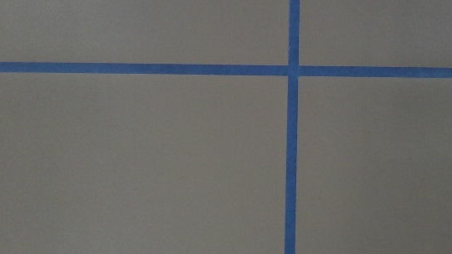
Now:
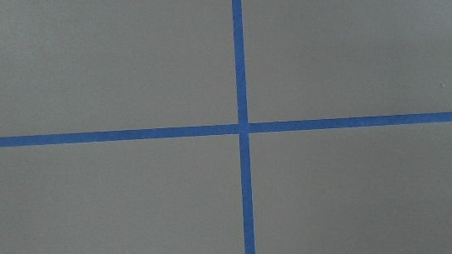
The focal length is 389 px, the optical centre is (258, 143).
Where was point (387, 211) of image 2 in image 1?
[440, 170]
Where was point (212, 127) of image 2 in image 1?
[260, 66]
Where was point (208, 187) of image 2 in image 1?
[251, 130]
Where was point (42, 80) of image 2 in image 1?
[84, 4]
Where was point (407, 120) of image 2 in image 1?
out of view
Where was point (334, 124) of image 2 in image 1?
[391, 73]
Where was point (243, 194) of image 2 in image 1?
[288, 141]
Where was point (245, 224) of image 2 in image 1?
[288, 171]
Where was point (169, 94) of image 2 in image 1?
[217, 28]
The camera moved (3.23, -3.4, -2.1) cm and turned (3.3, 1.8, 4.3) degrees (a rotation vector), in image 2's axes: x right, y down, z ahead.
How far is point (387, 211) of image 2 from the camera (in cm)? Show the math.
Match in image 1: (440, 170)
Lens distortion: small
With the camera's turn undone = (440, 170) rotated by (-3.3, -1.8, -4.3) degrees = (428, 179)
Shift in x = 428 - 387 = 41 px
Pixels from centre = 428 - 258 = 170 px
Depth = (focal length * move right - pixels from centre * move ahead) / shift = (389 * 3.23 - 170 * (-2.1)) / 41 = (1256.47 - (-357)) / 41 = 1613.47 / 41 = 39.4 cm
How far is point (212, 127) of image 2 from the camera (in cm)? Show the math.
Match in image 1: (260, 66)
Lens distortion: small
With the camera's turn undone = (260, 66) rotated by (-3.3, -1.8, -4.3) degrees = (243, 90)
Shift in y = 90 - 127 = -37 px
Pixels from centre = 90 - 143 = -53 px
Depth = (focal length * move down - pixels from centre * move ahead) / shift = (389 * (-3.4) - (-53) * (-2.1)) / (-37) = (-1322.6 - 111.3) / (-37) = -1433.9 / (-37) = 38.8 cm
